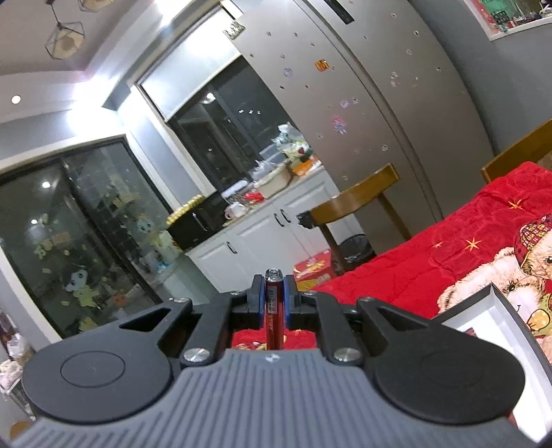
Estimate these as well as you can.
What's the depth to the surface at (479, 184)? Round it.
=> About 107 centimetres.
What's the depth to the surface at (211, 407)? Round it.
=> About 4 centimetres.
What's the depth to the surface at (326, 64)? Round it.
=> About 106 centimetres.
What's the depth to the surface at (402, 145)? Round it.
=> About 112 centimetres.
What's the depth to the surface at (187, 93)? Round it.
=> About 201 centimetres.
